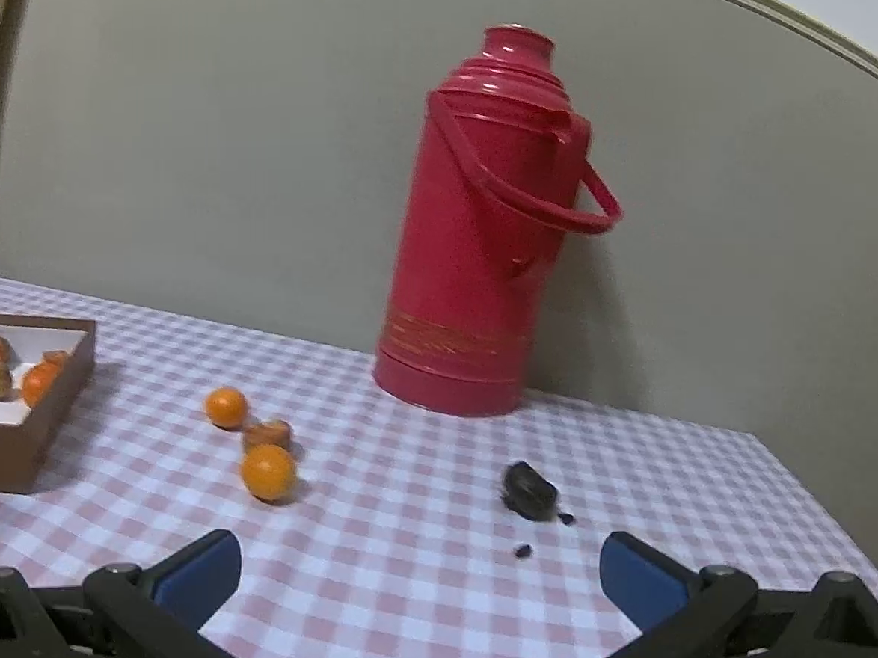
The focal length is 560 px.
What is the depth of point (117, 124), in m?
0.603
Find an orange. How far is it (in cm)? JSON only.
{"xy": [267, 472], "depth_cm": 32.1}
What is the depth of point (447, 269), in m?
0.478
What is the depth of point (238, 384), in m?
0.483
